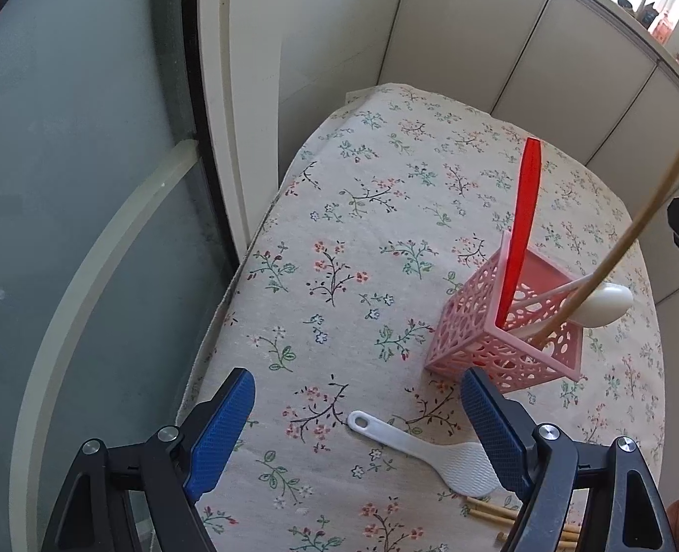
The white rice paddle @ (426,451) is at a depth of 7.6 inches.
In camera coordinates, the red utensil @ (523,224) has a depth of 5.8 inches.
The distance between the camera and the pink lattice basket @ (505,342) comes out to 5.5 inches.
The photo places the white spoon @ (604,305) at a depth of 5.4 inches.
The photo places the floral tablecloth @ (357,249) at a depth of 10.7 inches.
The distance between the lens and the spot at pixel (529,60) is 23.9 inches.
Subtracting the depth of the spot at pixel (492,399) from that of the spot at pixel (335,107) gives 23.1 inches.
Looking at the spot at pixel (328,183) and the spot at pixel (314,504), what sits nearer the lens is the spot at pixel (314,504).
